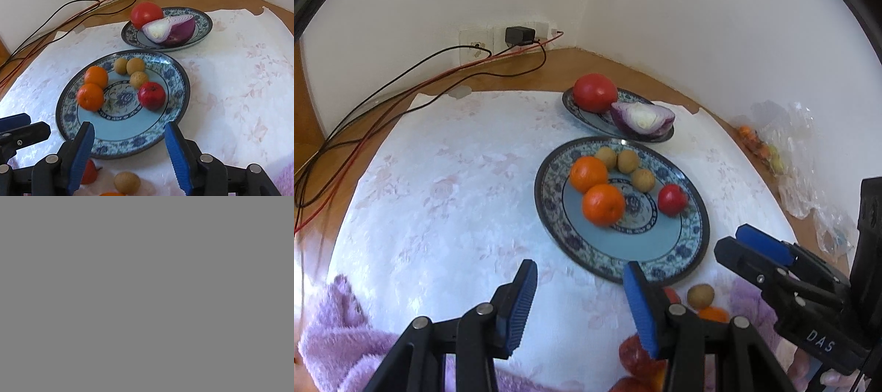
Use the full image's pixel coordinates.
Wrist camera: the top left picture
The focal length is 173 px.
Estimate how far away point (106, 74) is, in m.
0.231
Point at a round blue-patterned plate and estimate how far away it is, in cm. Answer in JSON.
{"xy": [155, 134], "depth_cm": 16.7}
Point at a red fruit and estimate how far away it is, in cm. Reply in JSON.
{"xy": [152, 95], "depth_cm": 18.3}
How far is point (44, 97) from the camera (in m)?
0.277
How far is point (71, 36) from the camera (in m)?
0.452
